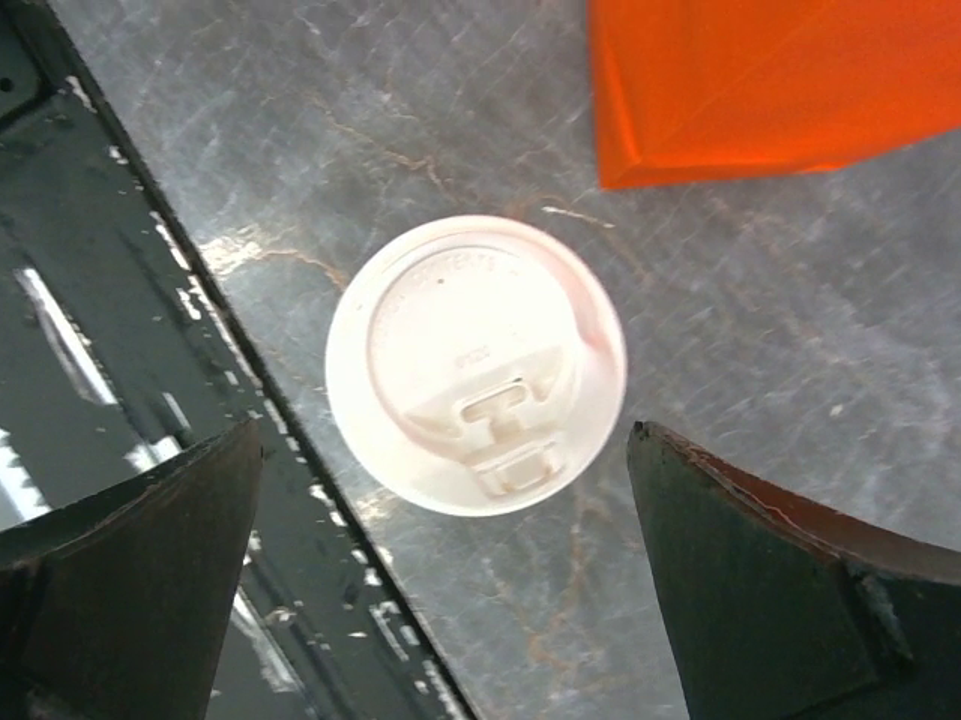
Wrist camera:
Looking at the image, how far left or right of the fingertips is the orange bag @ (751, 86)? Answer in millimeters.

78 right

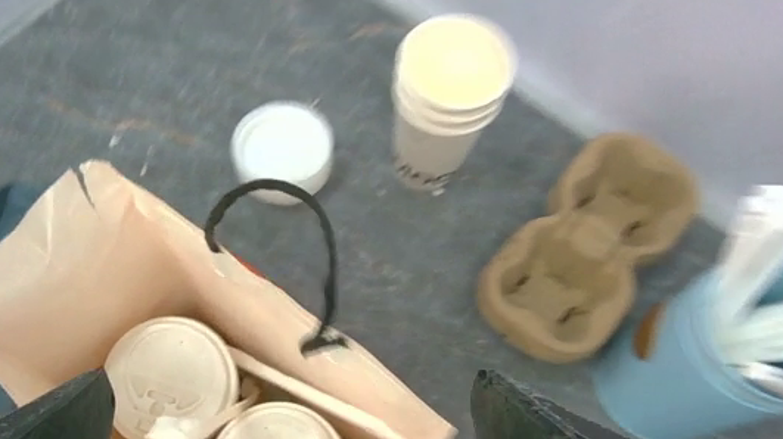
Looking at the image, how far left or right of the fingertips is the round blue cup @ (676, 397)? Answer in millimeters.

278 right

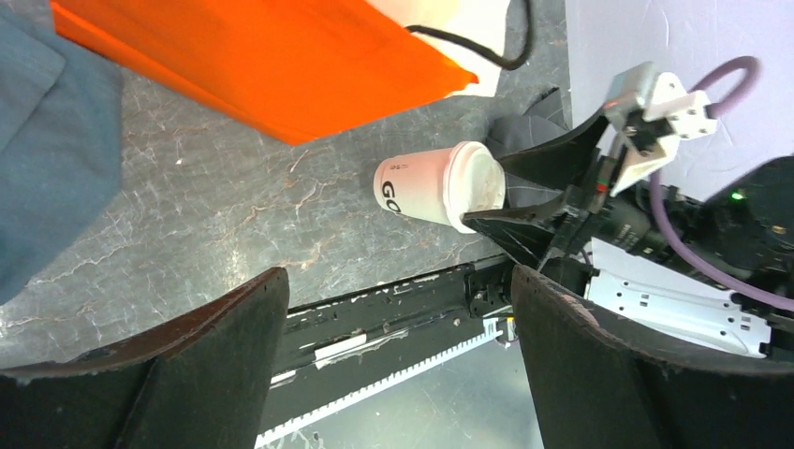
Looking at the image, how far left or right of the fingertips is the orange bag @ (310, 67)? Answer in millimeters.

54 left

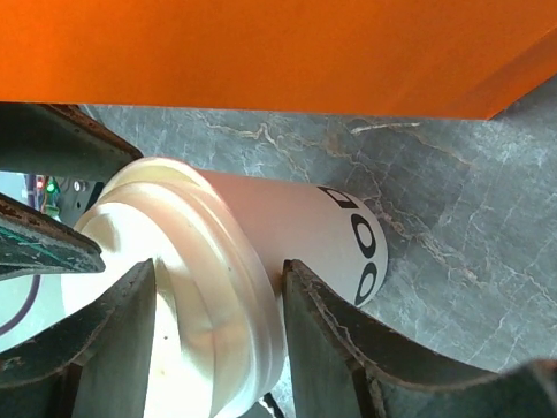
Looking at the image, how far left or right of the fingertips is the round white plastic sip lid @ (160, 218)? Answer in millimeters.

17 left

